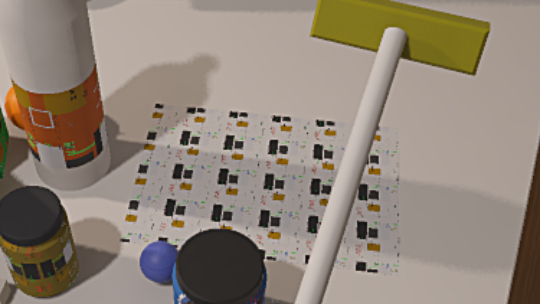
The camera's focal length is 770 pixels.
The estimated depth of the ball seen at (159, 261) from the camera is 754 mm.
Comparing pixel (51, 296) and pixel (300, 186), the more distant object is pixel (300, 186).
Of the jar seen at (219, 293) and pixel (149, 147), the more distant from the viewpoint is pixel (149, 147).
The Euclidean distance from the jar seen at (219, 293) to pixel (300, 186) measures 250 mm.
Taking depth into account, pixel (372, 88) and the ball seen at (159, 261) are 412 mm apart.
The distance from the camera to pixel (170, 160) is 892 mm.
